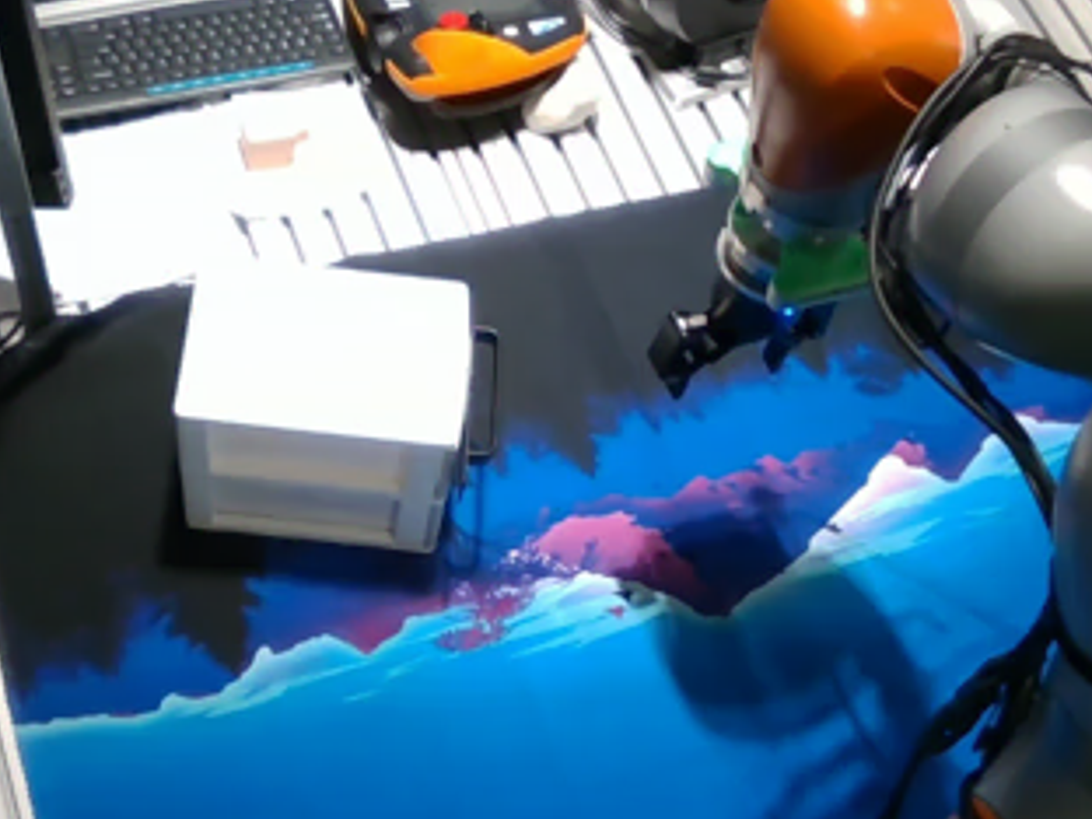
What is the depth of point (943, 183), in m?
0.879
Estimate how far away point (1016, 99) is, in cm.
87.9
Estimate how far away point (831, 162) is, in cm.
102.0
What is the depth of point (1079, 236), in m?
0.823
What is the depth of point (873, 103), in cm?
96.9
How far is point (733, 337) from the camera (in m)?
1.255
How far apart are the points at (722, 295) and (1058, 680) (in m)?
0.451
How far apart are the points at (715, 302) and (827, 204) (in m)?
0.179
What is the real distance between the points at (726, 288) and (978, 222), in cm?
36.5
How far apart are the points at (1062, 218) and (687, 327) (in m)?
0.431
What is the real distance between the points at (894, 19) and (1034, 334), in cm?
22.9
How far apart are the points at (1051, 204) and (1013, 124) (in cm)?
6.2
